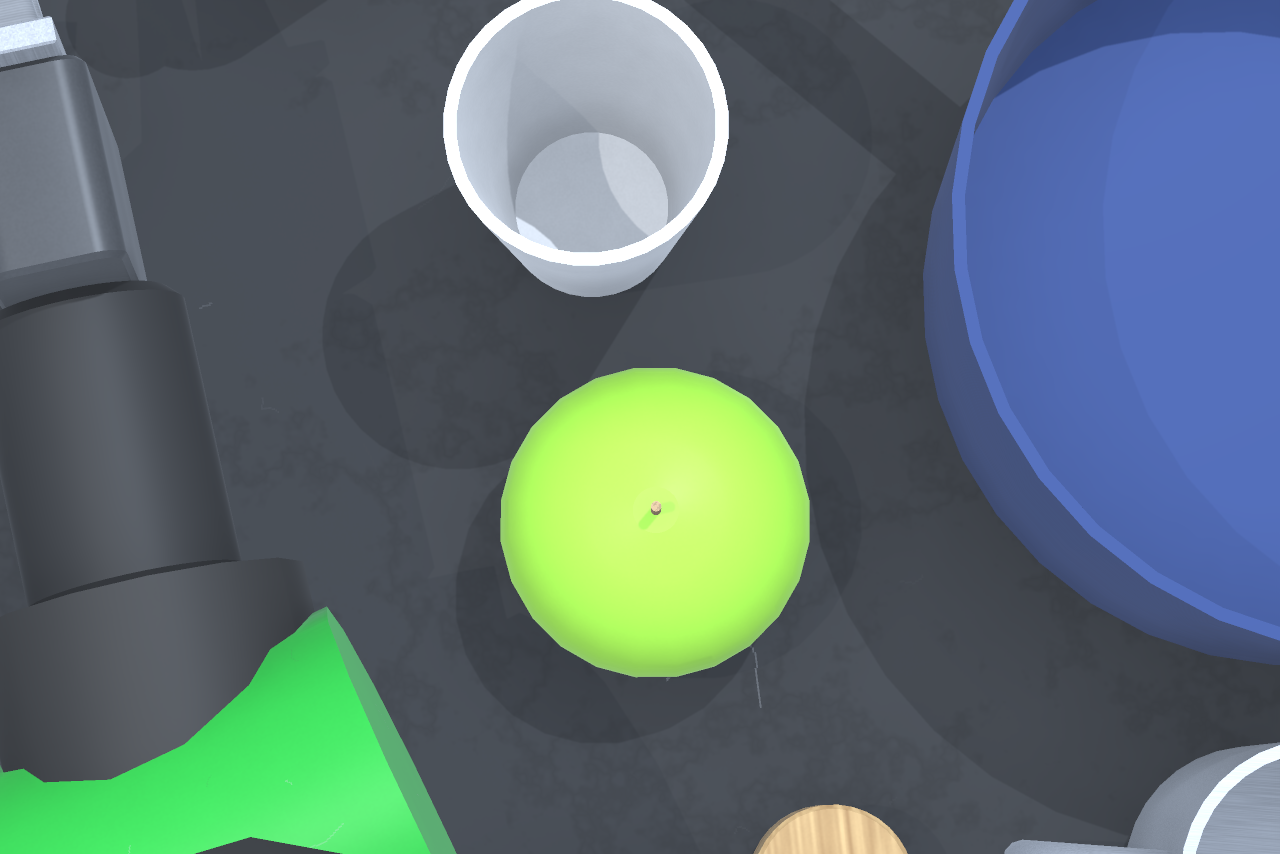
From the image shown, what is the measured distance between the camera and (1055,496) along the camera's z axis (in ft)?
2.567

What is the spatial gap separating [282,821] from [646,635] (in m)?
0.154

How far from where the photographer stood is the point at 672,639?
834 mm

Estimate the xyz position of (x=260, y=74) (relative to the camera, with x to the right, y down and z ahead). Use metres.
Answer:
(-0.101, -0.094, 0.910)

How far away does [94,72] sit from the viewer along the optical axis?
910 mm

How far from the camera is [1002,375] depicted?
35.33 inches

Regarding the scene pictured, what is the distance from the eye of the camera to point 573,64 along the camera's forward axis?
84.6 cm

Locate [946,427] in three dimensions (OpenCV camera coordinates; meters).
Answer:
(0.080, 0.000, 0.900)

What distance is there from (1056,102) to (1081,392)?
7.7 cm

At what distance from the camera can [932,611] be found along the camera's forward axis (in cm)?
89.4

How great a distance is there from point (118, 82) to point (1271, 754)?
1.146 ft

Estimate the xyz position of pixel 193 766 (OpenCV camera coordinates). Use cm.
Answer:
(-9.3, 7.0, 71.1)

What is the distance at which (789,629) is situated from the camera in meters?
0.894

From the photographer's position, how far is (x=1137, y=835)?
876 millimetres

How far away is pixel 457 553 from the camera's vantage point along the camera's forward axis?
89.6 cm

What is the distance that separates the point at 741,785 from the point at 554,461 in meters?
0.110

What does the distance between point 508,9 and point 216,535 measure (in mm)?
144
